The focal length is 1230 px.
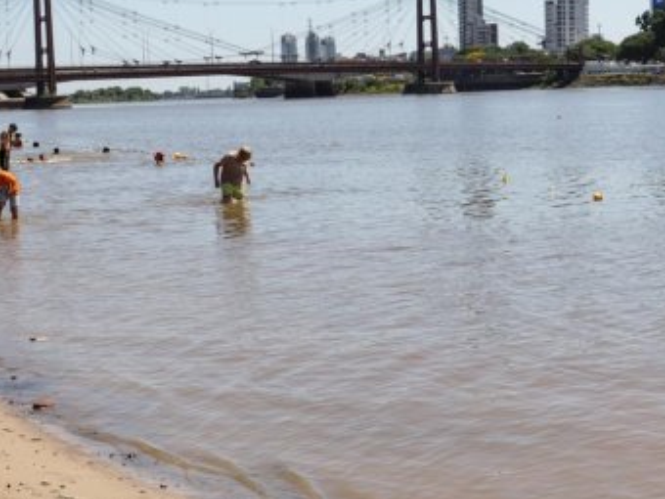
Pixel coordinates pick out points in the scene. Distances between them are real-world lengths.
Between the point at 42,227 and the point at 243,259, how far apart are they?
6666 mm

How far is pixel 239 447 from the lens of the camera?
8.69 m

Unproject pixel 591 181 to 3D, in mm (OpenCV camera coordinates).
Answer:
(7349, -1947, 35238)

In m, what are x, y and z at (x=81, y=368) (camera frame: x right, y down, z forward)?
(-2.30, 1.09, 11.23)

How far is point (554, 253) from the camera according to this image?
1911 centimetres

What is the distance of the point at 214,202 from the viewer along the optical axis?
93.6ft

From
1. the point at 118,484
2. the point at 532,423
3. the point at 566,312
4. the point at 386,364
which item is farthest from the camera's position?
the point at 566,312

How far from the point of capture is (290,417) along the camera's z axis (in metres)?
9.40

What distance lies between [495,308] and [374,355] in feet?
9.62

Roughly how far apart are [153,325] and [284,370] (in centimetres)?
271

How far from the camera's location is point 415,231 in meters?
22.7

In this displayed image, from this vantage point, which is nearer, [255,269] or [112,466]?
[112,466]

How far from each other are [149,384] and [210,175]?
2906 centimetres

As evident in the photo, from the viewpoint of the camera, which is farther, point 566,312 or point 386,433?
point 566,312

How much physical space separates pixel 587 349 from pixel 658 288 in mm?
4239

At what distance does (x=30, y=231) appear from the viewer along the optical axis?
23.0 m

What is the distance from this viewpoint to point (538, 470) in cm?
804

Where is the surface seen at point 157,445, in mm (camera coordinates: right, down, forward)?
(-1244, 1389, 8762)

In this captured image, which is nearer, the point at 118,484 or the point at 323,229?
the point at 118,484

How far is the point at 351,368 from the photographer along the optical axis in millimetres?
11007

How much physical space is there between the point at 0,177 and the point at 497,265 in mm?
11403

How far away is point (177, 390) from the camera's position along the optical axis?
10302 millimetres

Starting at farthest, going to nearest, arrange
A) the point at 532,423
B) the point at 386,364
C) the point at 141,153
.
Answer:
1. the point at 141,153
2. the point at 386,364
3. the point at 532,423
